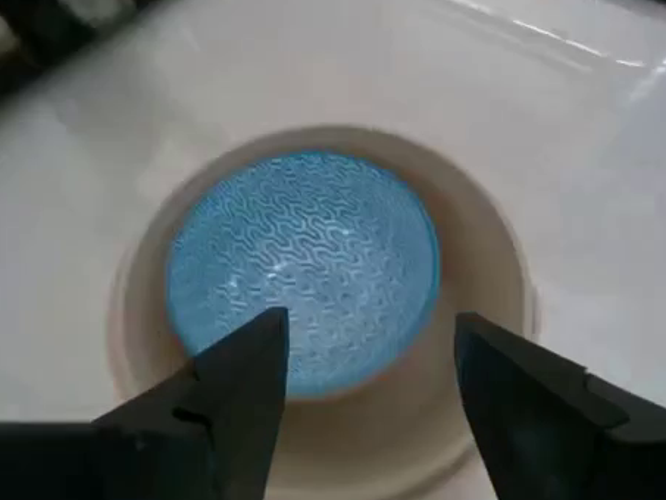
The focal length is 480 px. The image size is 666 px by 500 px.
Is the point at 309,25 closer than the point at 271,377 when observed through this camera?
No

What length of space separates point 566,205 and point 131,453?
32.0 cm

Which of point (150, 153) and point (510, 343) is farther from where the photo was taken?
point (150, 153)

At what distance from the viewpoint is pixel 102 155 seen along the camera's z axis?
396 mm

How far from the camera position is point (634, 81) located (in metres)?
0.351

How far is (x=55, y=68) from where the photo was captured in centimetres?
47.0

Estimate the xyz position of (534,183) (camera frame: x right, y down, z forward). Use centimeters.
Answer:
(13.5, -4.5, 32.0)

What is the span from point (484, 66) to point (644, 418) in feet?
1.219

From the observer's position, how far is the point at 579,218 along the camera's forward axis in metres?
0.303

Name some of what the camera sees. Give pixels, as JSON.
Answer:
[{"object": "light blue bowl", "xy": [302, 268]}]

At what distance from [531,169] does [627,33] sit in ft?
0.522

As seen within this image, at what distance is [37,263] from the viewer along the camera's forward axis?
34.8 cm

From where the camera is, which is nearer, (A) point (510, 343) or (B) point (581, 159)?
(A) point (510, 343)

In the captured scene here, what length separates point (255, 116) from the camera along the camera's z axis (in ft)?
1.285

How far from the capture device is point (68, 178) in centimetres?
38.9

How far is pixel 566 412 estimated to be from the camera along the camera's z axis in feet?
0.205

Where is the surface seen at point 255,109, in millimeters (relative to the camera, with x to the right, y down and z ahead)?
(-65, -117, 395)

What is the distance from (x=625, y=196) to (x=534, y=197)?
0.056m
